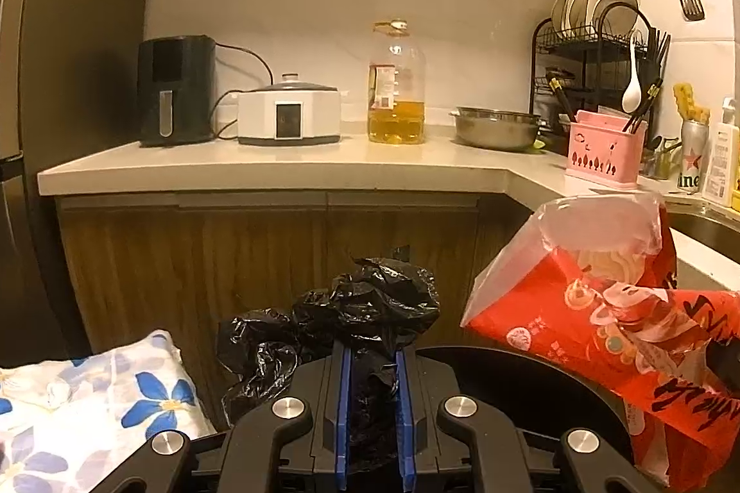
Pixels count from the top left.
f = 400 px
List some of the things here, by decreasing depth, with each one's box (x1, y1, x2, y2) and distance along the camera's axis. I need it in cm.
metal bowl: [451, 107, 542, 151], 102.7 cm
cooking oil bottle: [368, 19, 425, 144], 99.5 cm
black air fryer: [138, 35, 216, 146], 89.8 cm
white rice cooker: [237, 74, 341, 146], 87.9 cm
pink plastic basket: [566, 110, 646, 189], 66.1 cm

